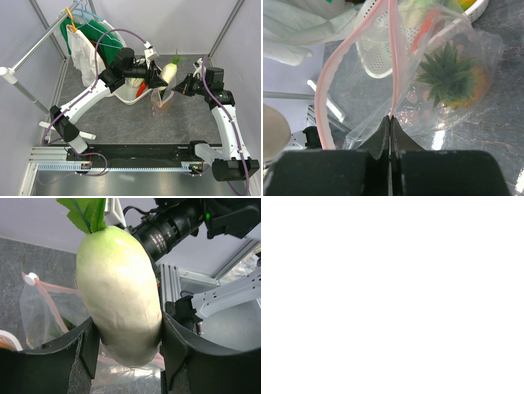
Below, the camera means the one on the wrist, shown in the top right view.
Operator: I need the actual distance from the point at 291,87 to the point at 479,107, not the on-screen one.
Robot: 83.1 centimetres
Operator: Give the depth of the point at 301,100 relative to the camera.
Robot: 84.2 centimetres
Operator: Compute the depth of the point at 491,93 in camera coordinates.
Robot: 32.9 centimetres
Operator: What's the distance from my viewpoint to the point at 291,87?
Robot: 79.1 centimetres
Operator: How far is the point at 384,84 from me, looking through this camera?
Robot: 51.9 centimetres
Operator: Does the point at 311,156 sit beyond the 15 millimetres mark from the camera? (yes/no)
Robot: Yes
